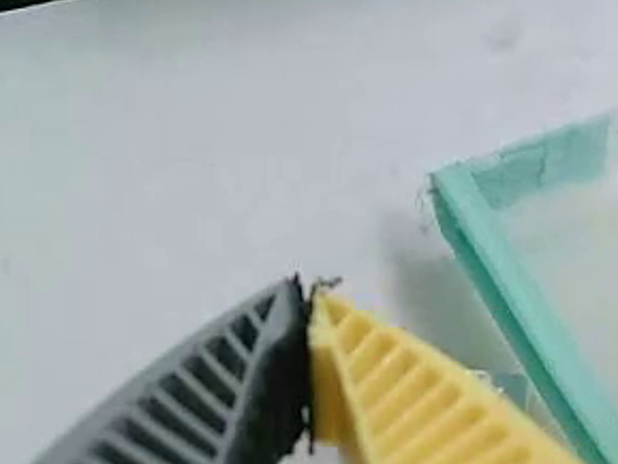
the surface at 480,131/the surface at 227,456 farther from lens - the surface at 480,131
real distance the surface at 480,131 to the surface at 227,456 - 27 centimetres
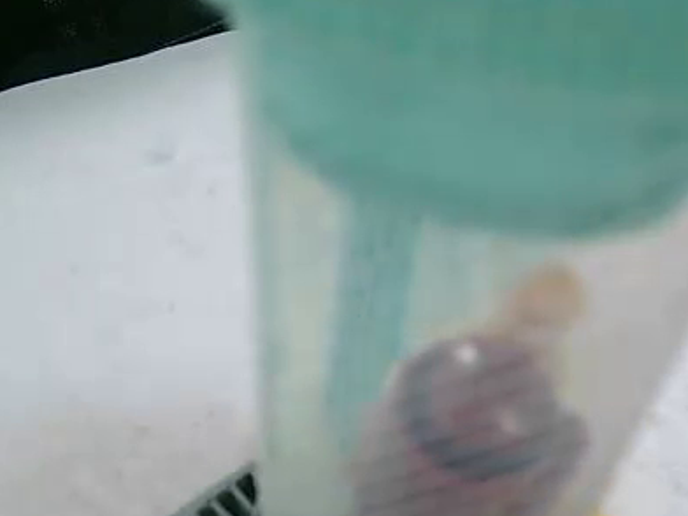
the surface at 687,450/the surface at 55,123 farther from lens - the surface at 55,123
real distance the surface at 55,123 to the surface at 181,429 - 21 centimetres
